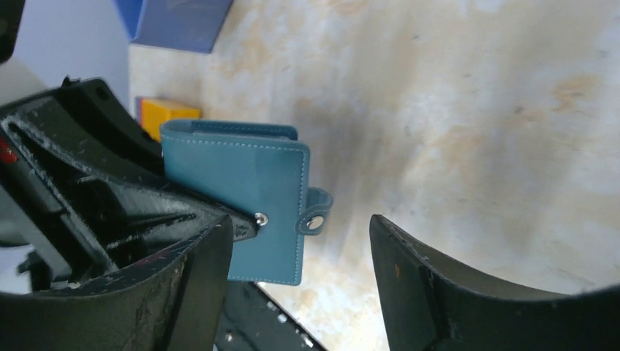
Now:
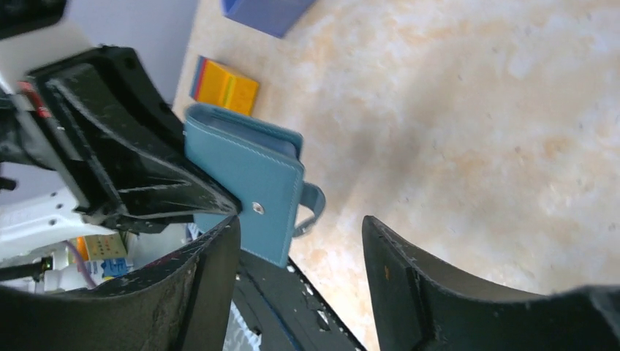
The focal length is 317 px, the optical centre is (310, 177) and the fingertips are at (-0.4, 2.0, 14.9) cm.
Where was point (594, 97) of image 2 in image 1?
[608, 10]
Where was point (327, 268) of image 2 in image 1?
[321, 311]
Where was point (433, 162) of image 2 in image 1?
[411, 154]
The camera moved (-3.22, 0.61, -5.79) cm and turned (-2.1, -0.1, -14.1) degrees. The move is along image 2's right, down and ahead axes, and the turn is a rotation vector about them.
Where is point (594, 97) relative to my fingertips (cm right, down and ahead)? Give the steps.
In image 1: (608, 10)
Lens distortion: small
With the camera's turn undone = (608, 10) rotated by (2.1, 0.1, 14.1) degrees = (647, 75)
Shift in x = 647 − 594 = 53 px
Pixels from centre = 647 − 310 = 337 px
Depth = (focal length × move right − pixels from centre × move ahead) ÷ shift = (317 × (-3.22) − 337 × (-5.79)) ÷ 53 = (-1020.74 − (-1951.23)) ÷ 53 = 930.49 ÷ 53 = 17.6 cm
Right of the camera ≈ 16.0 cm
Down from the camera ≈ -4.5 cm
Offset = (right, down, depth) − fingertips = (16.0, -4.5, 17.6) − (-0.4, 2.0, 14.9) = (16.4, -6.5, 2.7) cm
Would closing now pinch that exact spot? no
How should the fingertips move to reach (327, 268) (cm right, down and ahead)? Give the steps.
In image 1: (321, 311)
Lens distortion: small
With the camera's turn undone = (321, 311) rotated by (2.1, 0.1, 14.1) degrees = (290, 296)
Shift in x = 290 − 327 = -37 px
Pixels from centre = 290 − 310 = -20 px
Depth = (focal length × move right − pixels from centre × move ahead) ÷ shift = (317 × (-3.22) − (-20) × (-5.79)) ÷ (-37) = (-1020.74 − 115.8) ÷ (-37) = -1136.54 ÷ (-37) = 30.7 cm
Right of the camera = (x − centre x) × depth ÷ focal length = (327 − 310) × 30.7 ÷ 317 = 1.6 cm
Down from the camera = (y − centre y) × depth ÷ focal length = (268 − 177) × 30.7 ÷ 317 = 8.8 cm
Offset = (right, down, depth) − fingertips = (1.6, 8.8, 30.7) − (-0.4, 2.0, 14.9) = (2.0, 6.8, 15.8) cm
Would closing now pinch that exact spot? no
